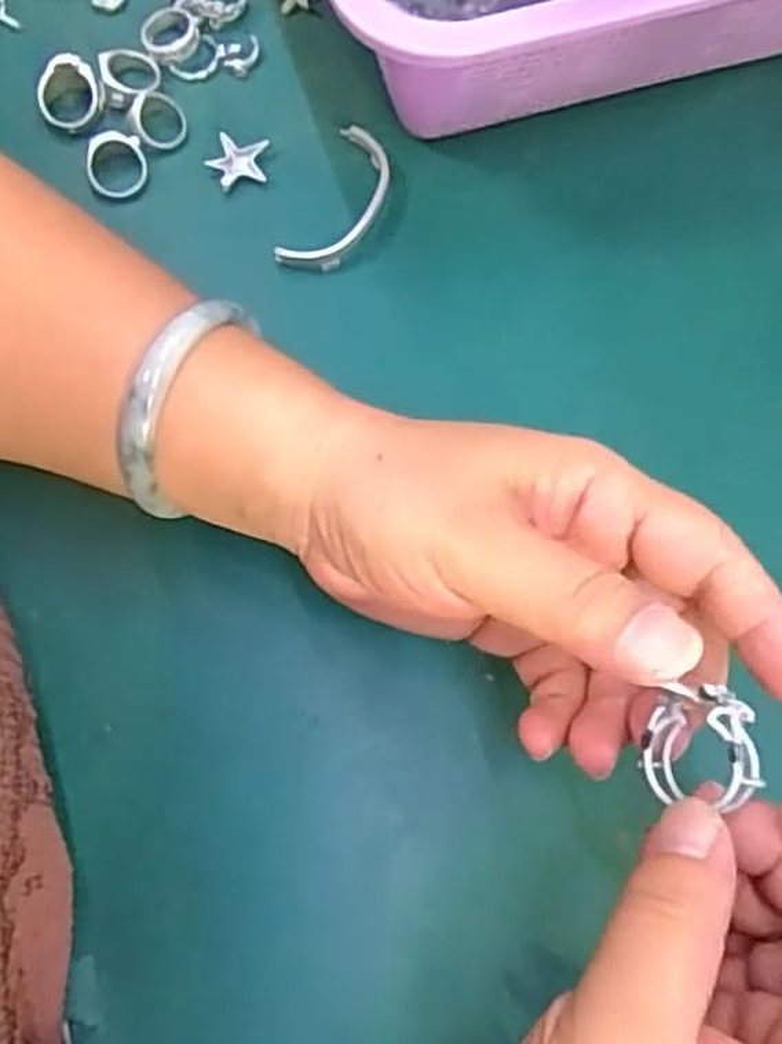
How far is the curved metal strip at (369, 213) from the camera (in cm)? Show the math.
Edge pixels: (369, 132), (294, 268)
Physical size ~ 5.9 cm
Size in pixels = sqrt((369 - 294)**2 + (268 - 132)**2) = 155 px
Focal length ~ 900 px
Distance = focal length * physical size / size in pixels = 900 * 5.9 / 155 = 34.3 cm
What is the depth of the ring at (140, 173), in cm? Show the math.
Edge pixels: (116, 130), (116, 201)
Physical size ~ 2.7 cm
Size in pixels = 201 - 130 = 71 px
Distance = focal length * physical size / size in pixels = 900 * 2.7 / 71 = 34.2 cm
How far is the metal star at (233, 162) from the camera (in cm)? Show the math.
Edge pixels: (204, 165), (270, 141)
Physical size ~ 2.7 cm
Size in pixels = sqrt((270 - 204)**2 + (165 - 141)**2) = 70 px
Distance = focal length * physical size / size in pixels = 900 * 2.7 / 70 = 34.7 cm
